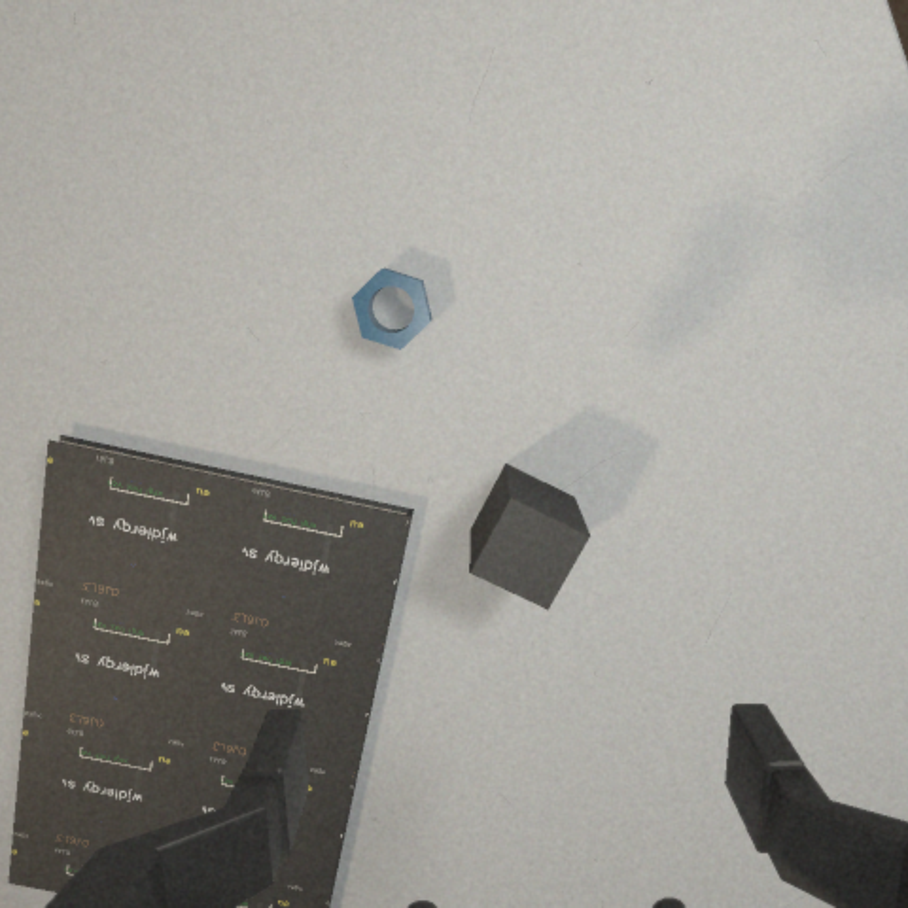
the nut vs the block nearest fingers: The block.
the book lateral offset relative to the gripper: Left by 12.2 cm.
fingertip-to-point at (842, 53) distance: 25.7 cm.
